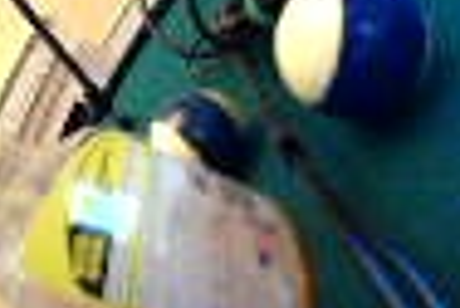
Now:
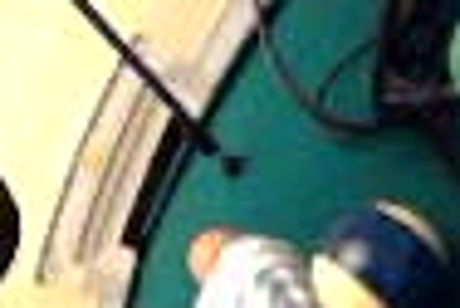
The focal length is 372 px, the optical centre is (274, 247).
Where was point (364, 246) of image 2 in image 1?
[181, 112]
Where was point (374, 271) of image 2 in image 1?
[186, 125]
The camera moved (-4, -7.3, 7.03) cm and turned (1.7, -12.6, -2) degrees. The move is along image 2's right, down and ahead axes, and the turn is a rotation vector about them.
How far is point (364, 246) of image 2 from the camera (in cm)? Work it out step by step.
In image 1: (181, 112)
Lens distortion: too large to triangulate
Estimated depth ≈ 14.2 cm
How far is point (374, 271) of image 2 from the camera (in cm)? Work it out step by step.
In image 1: (186, 125)
Lens distortion: too large to triangulate
Estimated depth ≈ 13.8 cm
